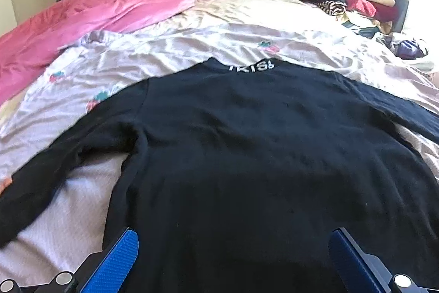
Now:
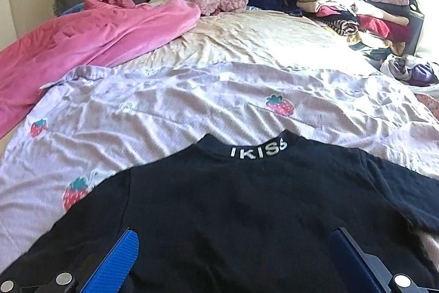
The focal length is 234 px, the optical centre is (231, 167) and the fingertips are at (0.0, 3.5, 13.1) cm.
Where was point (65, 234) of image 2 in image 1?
[88, 122]
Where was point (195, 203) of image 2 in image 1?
[202, 95]
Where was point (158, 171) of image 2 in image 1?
[171, 78]
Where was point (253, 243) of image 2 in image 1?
[250, 116]
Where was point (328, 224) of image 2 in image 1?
[311, 109]
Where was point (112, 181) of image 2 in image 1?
[132, 87]
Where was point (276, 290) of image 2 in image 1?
[272, 142]
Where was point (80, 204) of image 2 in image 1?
[102, 104]
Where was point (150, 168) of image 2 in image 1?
[164, 78]
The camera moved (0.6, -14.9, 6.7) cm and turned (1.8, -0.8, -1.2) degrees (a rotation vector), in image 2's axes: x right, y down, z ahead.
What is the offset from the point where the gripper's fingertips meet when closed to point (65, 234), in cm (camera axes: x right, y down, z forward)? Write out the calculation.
Match in image 1: (88, 122)
Lens distortion: too large to triangulate
Depth by eye ~ 23.8 cm
Right of the camera ~ -21.5 cm
Down from the camera ~ 8.7 cm
From the fingertips = (right, down, depth) - fingertips = (-21.5, 8.7, 23.8) - (0.0, 3.5, 13.1) = (-21.5, 5.2, 10.7) cm
Between the fingers? no
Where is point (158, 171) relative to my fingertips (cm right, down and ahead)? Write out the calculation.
Match in image 1: (171, 78)
Lens distortion: too large to triangulate
Depth by eye ~ 31.7 cm
Right of the camera ~ -10.2 cm
Down from the camera ~ 0.6 cm
From the fingertips = (right, down, depth) - fingertips = (-10.2, 0.6, 31.7) - (0.0, 3.5, 13.1) = (-10.2, -2.9, 18.6) cm
Between the fingers? no
